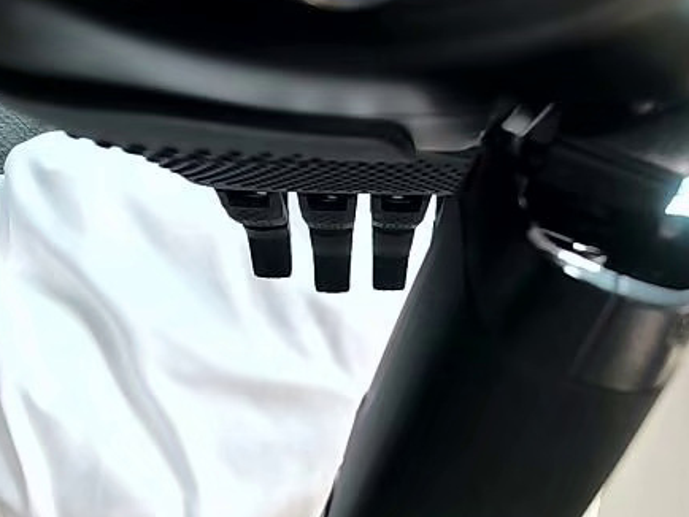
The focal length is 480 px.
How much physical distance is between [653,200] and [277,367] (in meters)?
0.272

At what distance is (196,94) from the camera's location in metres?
0.056

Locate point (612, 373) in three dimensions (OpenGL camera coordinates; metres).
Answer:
(0.029, -0.012, -0.050)

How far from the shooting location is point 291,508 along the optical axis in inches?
12.22

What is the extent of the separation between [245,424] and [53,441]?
10.5 cm

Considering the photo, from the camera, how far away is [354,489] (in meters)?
0.068

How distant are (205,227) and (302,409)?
0.138m

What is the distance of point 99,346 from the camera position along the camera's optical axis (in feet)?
0.998

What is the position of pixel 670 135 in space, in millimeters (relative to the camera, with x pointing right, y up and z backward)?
(37, 14, -53)

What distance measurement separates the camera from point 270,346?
1.015 ft

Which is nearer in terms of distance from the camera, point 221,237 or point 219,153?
point 219,153

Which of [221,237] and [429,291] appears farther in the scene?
[221,237]

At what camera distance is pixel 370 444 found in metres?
0.066

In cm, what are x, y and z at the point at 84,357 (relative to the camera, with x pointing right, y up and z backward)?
(-15.5, -6.0, -30.0)

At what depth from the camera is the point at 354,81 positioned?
0.053 metres

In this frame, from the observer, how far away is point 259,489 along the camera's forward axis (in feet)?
0.978

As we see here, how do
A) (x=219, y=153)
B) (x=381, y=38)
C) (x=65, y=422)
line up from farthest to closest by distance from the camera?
(x=65, y=422), (x=219, y=153), (x=381, y=38)

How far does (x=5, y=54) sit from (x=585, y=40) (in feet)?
0.189

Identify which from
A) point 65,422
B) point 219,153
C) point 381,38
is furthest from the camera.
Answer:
point 65,422

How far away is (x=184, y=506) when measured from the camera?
0.942 ft

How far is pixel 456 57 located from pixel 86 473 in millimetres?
316

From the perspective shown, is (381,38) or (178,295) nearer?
(381,38)

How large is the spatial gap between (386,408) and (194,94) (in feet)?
0.146
